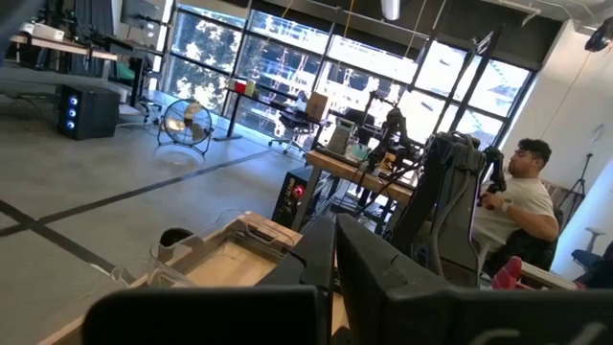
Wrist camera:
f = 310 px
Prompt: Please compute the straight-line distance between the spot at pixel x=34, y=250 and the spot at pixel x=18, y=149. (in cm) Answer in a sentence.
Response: It's about 137 cm.

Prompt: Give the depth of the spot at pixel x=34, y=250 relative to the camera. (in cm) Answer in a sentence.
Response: I'd say 159 cm.

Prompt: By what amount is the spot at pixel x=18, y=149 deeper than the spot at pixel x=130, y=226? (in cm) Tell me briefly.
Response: Estimated 40 cm.

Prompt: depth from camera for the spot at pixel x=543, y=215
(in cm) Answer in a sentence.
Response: It's about 176 cm away.

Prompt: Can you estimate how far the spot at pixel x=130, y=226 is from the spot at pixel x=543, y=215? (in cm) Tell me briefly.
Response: Somewhere around 254 cm.

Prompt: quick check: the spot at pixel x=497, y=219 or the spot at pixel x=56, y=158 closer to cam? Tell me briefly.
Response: The spot at pixel x=497, y=219, I think.

